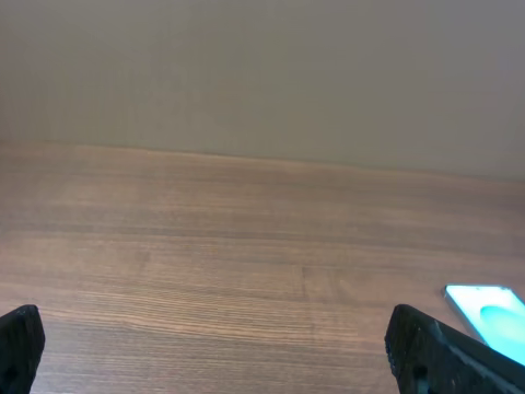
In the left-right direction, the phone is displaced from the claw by 26.2 centimetres right.
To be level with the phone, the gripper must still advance 16.3 centimetres.
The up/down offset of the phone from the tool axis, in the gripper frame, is 17.1 centimetres down.
